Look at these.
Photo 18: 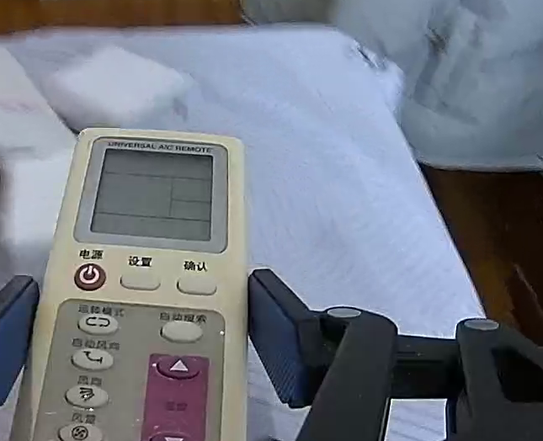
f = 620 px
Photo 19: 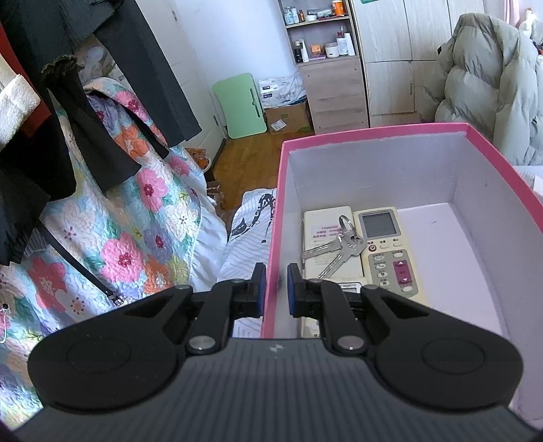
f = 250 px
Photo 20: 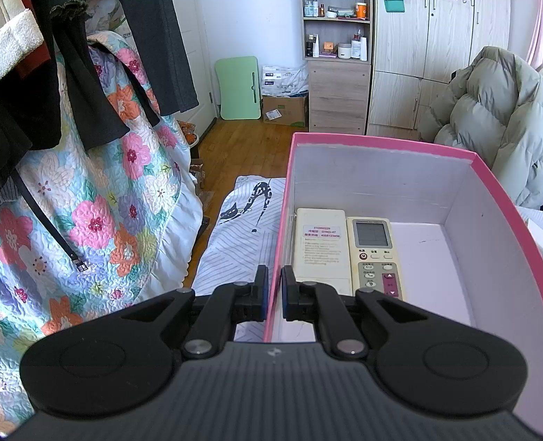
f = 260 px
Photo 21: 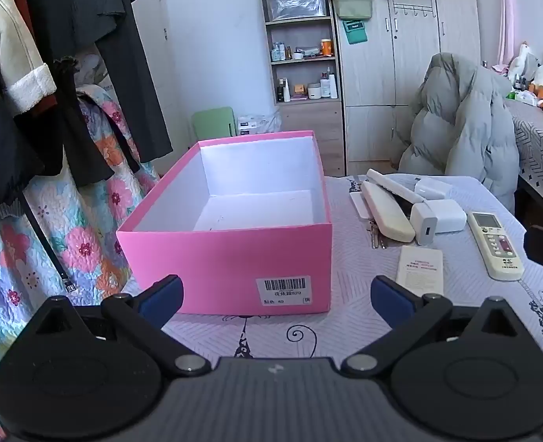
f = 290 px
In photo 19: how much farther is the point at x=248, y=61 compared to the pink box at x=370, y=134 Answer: 170.3 centimetres.
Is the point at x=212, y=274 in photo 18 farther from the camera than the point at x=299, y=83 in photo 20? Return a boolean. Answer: False
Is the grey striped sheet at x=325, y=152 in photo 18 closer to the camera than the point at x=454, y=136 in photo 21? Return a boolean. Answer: True
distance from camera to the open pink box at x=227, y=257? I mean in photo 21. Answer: 25.0 centimetres.
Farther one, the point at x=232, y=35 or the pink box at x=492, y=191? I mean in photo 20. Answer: The point at x=232, y=35.
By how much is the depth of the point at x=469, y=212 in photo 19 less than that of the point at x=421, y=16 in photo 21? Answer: 123.6 centimetres.
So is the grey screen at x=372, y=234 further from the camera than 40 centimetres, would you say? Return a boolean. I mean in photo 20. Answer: False
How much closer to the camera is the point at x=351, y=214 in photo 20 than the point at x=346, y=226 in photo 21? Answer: 12.7 centimetres.
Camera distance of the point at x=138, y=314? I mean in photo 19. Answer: 7.3 centimetres.
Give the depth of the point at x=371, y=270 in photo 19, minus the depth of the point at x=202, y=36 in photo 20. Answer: -151.8 centimetres.
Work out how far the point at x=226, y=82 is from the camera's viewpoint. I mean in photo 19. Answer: 208.7 centimetres.
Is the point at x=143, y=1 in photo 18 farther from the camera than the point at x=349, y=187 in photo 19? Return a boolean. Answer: True
